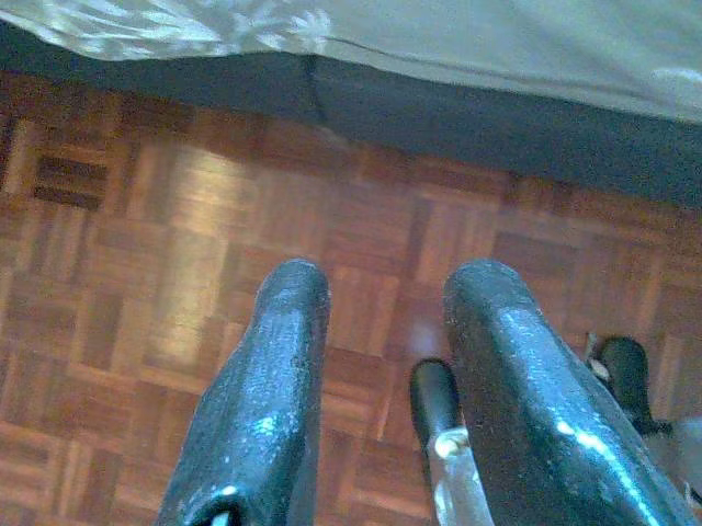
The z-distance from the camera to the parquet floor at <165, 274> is 70 centimeters.
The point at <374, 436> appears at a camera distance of 67 centimeters.
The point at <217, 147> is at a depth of 70 centimeters.
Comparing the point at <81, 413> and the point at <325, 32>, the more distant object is the point at <81, 413>.
